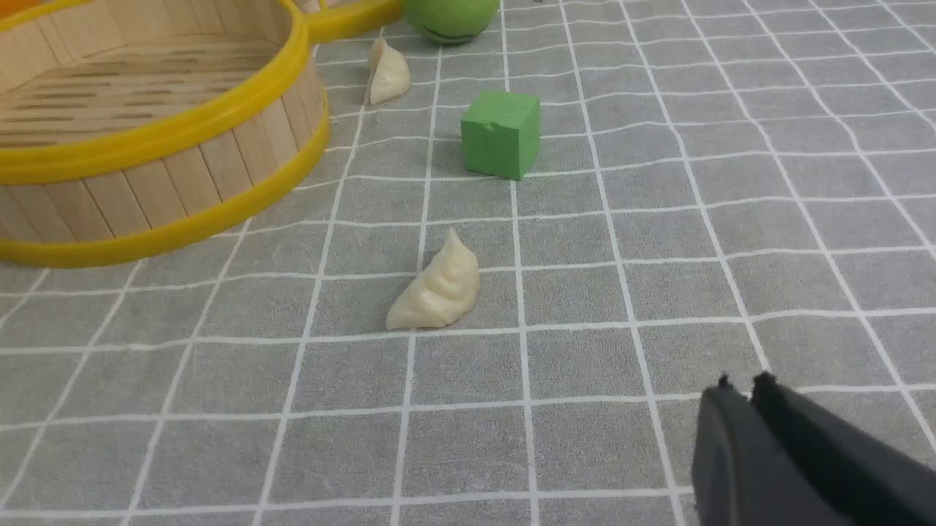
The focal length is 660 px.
What's the distance to the green cube located at (x=502, y=117) from the camera position? Around 36.0 centimeters
how wide would u say the green cube located at (x=502, y=117) is Around 4.5 centimeters
